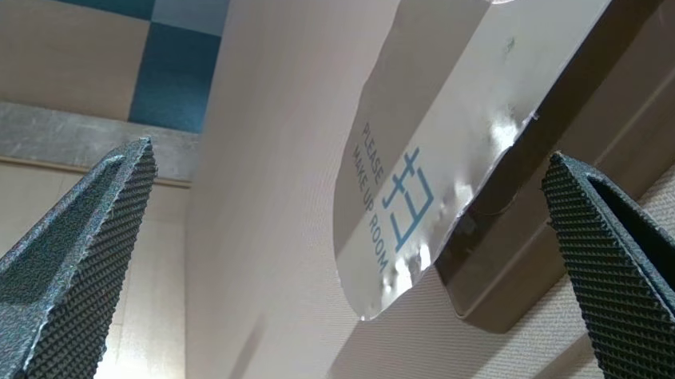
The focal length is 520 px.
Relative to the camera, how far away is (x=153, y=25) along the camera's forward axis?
6.240ft

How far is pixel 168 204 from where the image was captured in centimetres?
128.5

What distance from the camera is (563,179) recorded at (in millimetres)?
114

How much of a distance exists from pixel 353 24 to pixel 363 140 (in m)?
0.21

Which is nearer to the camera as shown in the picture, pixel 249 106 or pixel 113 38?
pixel 249 106

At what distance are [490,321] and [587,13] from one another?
0.417ft

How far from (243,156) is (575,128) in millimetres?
587

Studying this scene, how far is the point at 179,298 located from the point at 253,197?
591 millimetres

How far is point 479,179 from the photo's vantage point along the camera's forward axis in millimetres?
127

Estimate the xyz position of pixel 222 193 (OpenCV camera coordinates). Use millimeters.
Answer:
(-191, 6, 847)

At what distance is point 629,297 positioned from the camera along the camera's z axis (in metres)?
0.09

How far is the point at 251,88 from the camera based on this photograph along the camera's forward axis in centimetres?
71.4

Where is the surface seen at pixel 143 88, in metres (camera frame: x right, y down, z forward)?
(-0.622, -0.326, 1.613)

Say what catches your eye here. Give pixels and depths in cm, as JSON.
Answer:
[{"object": "sign", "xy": [429, 163], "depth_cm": 14.8}]

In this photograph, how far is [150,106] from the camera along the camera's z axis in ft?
5.11

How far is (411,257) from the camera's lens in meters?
0.15

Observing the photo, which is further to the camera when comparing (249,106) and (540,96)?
(249,106)
